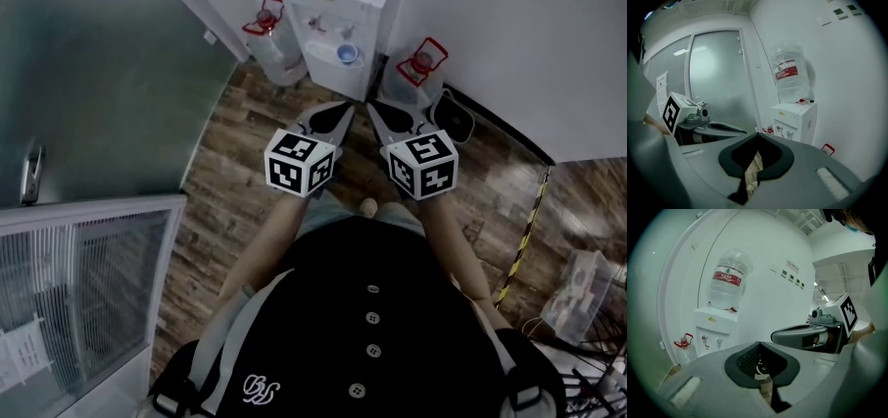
The distance separating the dispenser at pixel (796, 120) and point (745, 55) is roughly 1103 millimeters.
Measured from the camera, the closer of point (766, 61) and the dispenser at pixel (796, 120) is the dispenser at pixel (796, 120).
Along the camera's viewing axis, point (815, 116) is 378 millimeters out.
Between point (802, 111) and point (745, 55), the one closer to the camera is point (802, 111).
The distance from the camera to point (791, 56) is 292 millimeters.
Depth comparison of point (765, 58) and point (784, 108): the farther is point (765, 58).
